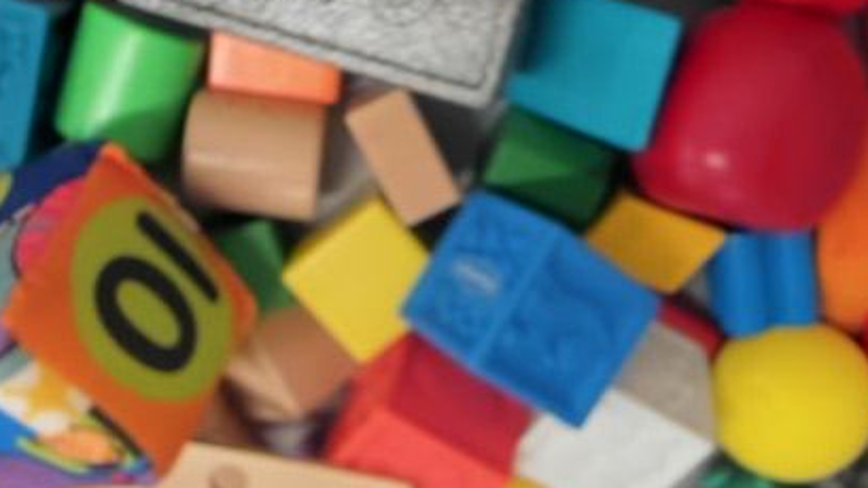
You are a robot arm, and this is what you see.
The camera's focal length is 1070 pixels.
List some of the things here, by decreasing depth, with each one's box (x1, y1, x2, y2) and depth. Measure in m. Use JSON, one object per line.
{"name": "blue toy block", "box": [707, 231, 819, 337], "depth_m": 0.391}
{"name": "colorful number cube", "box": [586, 191, 726, 293], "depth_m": 0.384}
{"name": "red plastic apple", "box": [632, 2, 868, 231], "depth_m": 0.342}
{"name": "blue toy block", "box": [403, 191, 658, 426], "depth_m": 0.342}

